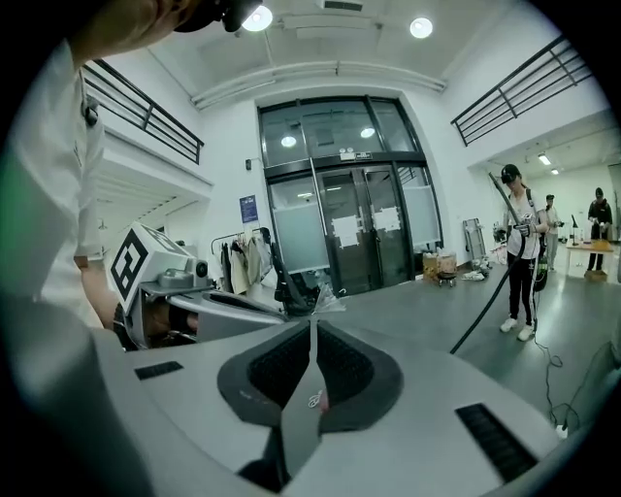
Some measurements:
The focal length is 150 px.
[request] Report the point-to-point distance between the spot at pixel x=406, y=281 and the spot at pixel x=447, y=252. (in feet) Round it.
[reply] 3
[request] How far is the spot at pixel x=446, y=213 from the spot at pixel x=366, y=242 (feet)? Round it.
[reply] 6
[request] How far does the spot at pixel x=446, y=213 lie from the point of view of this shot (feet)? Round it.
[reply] 8
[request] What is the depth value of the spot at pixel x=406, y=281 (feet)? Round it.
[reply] 9
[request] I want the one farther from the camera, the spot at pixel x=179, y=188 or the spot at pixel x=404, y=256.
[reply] spot at pixel x=404, y=256
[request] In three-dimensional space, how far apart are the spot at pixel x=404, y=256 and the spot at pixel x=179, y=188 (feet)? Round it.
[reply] 14
